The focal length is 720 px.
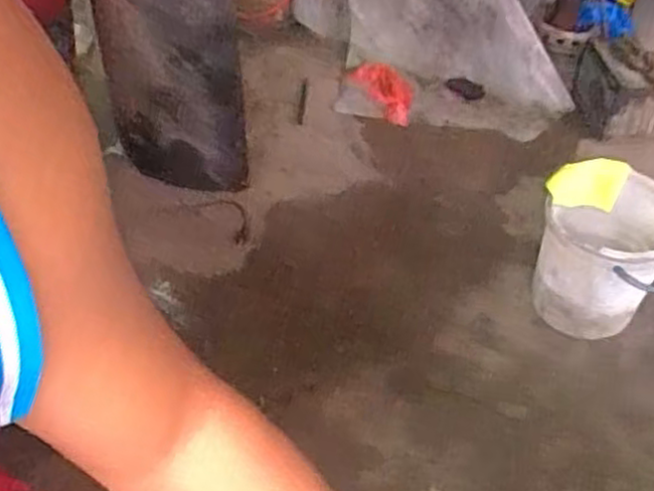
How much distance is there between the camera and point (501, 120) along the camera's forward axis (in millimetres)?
2175

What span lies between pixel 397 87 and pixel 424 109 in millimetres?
136

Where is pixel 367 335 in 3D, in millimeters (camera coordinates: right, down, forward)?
(98, 214, 1702)

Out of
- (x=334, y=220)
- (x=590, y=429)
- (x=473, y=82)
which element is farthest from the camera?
(x=473, y=82)

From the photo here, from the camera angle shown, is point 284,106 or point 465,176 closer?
point 465,176

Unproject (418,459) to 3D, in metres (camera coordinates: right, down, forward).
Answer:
(0.191, 0.442, 1.461)

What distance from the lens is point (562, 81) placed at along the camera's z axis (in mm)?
2062

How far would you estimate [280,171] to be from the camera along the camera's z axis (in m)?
2.001

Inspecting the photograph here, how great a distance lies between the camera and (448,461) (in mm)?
1449

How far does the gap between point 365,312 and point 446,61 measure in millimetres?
953

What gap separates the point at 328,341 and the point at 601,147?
0.974 meters

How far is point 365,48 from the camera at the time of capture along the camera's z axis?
2.447 metres

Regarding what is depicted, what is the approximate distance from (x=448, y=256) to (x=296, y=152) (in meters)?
0.642

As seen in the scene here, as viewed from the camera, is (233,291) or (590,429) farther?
(233,291)

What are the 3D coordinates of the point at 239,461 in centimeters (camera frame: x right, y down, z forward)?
(-4.9, 12.3, 41.4)

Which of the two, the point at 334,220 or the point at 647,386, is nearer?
the point at 647,386

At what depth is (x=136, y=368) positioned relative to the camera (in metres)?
0.332

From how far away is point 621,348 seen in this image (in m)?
1.589

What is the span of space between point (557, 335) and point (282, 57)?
4.436 feet

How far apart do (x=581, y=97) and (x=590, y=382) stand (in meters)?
0.912

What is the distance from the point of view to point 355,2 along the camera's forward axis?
241.9 cm

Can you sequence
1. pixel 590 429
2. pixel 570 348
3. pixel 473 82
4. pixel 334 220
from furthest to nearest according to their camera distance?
1. pixel 473 82
2. pixel 334 220
3. pixel 570 348
4. pixel 590 429

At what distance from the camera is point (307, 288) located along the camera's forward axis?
181.5 centimetres
